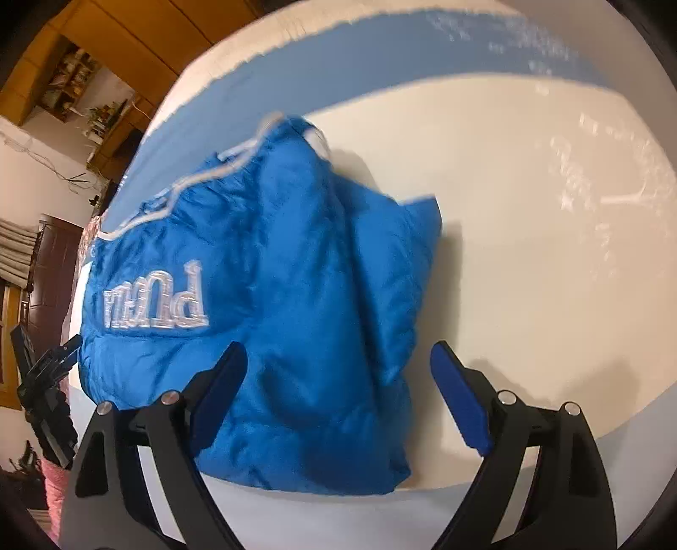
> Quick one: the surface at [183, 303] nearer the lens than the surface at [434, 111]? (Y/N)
Y
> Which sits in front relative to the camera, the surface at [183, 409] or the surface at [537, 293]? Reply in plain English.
Of the surface at [183, 409] and the surface at [537, 293], the one in front from the camera's view is the surface at [183, 409].
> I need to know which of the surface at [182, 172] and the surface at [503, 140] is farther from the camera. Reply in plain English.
Seen from the camera, of the surface at [182, 172] and the surface at [503, 140] the further one is the surface at [182, 172].
